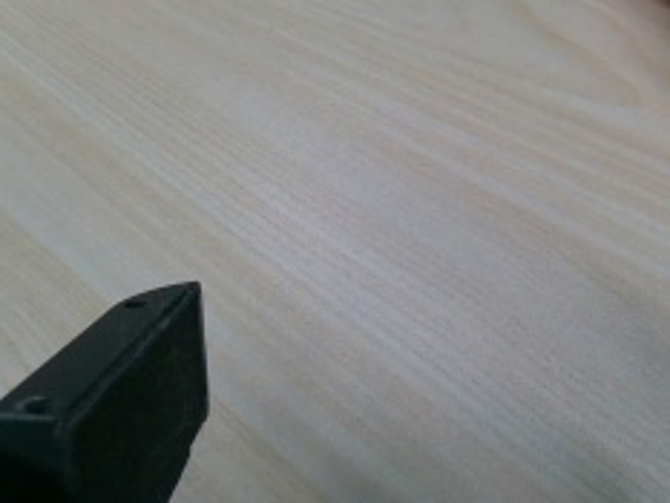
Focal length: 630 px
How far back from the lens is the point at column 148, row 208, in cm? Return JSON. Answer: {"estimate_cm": 16.6}
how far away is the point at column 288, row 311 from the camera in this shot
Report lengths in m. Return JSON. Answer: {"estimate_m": 0.144}
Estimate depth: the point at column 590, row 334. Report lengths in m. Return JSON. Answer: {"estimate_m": 0.131}
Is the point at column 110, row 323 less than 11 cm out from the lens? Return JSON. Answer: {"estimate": true}
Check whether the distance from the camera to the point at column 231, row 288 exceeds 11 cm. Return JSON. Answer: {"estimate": true}
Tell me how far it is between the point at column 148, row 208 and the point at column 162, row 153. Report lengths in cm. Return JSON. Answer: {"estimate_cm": 1.8}
